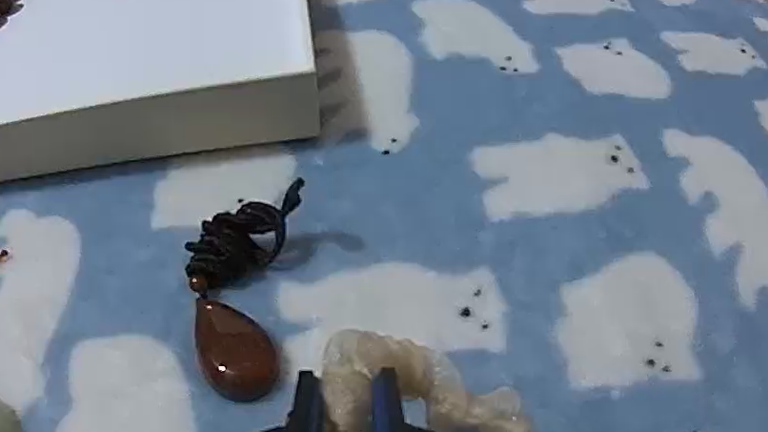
Which vertical edge of the frame is not the closest one to the brown teardrop pendant, right or left? Return JSON.
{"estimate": "right"}
Would the brown teardrop pendant survive a crop that discards the left half of the image? Return JSON.
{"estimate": "no"}
